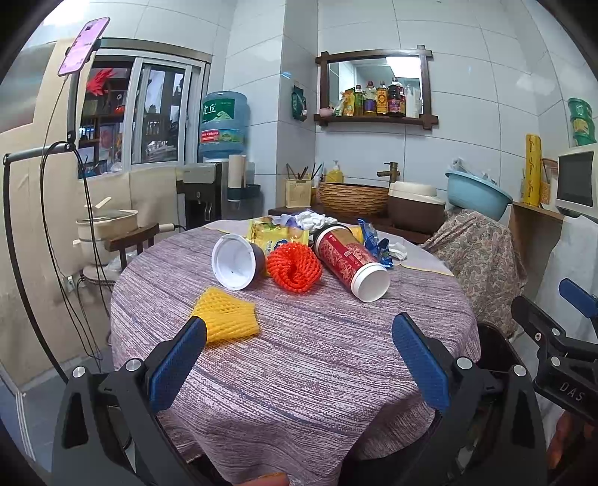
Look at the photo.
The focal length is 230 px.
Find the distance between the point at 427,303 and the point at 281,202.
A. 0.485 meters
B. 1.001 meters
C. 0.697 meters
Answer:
B
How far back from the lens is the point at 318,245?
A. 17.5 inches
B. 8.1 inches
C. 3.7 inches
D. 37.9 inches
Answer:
A
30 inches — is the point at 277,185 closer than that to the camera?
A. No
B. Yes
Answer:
A
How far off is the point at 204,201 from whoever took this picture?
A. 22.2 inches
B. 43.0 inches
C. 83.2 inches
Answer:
B
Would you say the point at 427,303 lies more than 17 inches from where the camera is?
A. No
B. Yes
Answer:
A
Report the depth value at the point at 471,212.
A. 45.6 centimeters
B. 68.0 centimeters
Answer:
B
